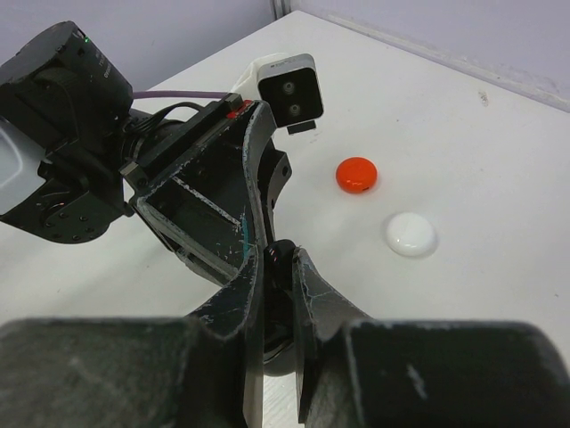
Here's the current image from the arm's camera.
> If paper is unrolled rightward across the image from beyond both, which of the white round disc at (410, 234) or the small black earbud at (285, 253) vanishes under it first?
The small black earbud.
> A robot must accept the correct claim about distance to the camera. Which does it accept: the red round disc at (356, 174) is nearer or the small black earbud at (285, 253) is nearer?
The small black earbud is nearer.
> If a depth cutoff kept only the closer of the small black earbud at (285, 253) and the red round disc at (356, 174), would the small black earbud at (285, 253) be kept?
Yes.
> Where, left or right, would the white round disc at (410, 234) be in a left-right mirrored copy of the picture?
Left.
